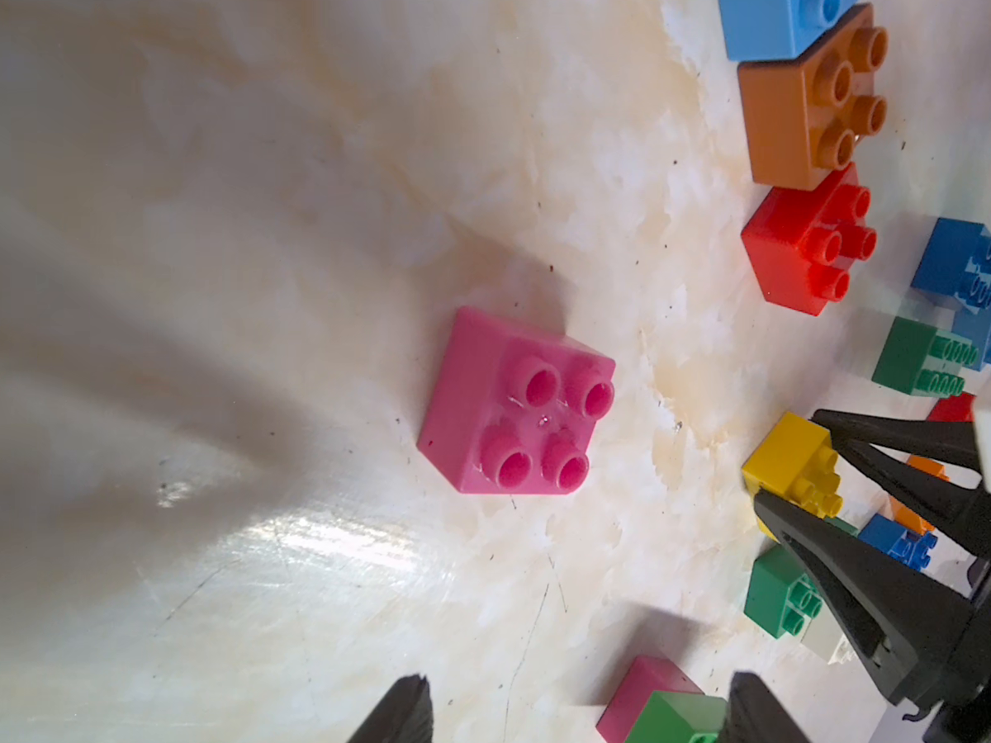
How wide does the small pink brick at 524,394 measure? -> 34 millimetres.
Would the yellow brick at 789,466 make it through a 20 millimetres-wide passage? -> No.
Estimate the camera's range to the yellow brick at 789,466. -> 212 millimetres.
Estimate depth: the small pink brick at 524,394. -> 101 millimetres.
